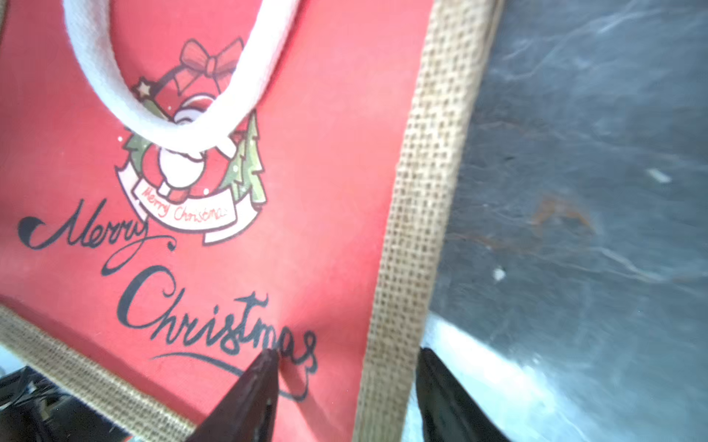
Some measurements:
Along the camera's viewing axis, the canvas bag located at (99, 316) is 13cm out.
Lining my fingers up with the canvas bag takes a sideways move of 13cm left.
